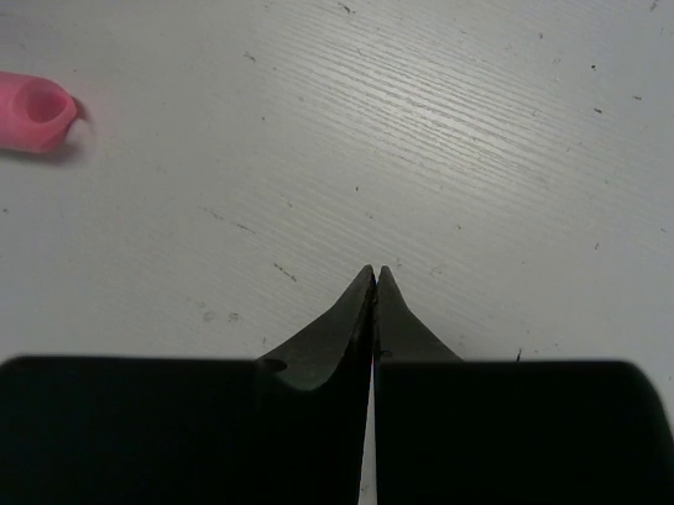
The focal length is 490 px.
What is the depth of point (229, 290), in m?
0.28
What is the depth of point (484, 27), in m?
0.27
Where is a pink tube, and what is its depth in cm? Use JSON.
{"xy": [37, 110], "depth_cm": 26.1}
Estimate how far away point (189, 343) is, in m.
0.28
